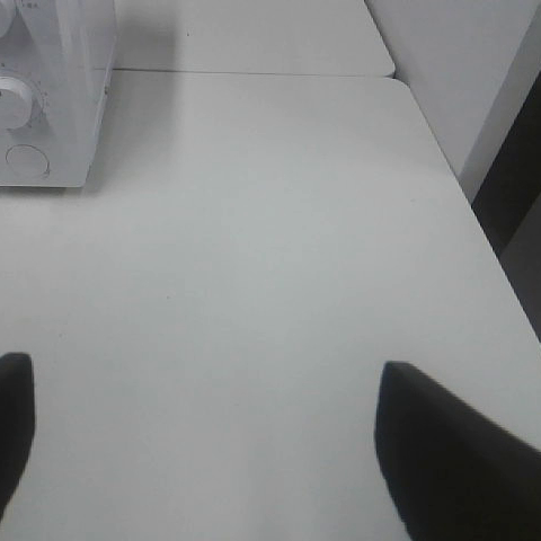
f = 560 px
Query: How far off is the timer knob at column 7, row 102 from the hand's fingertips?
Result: Approx. 0.377 meters.
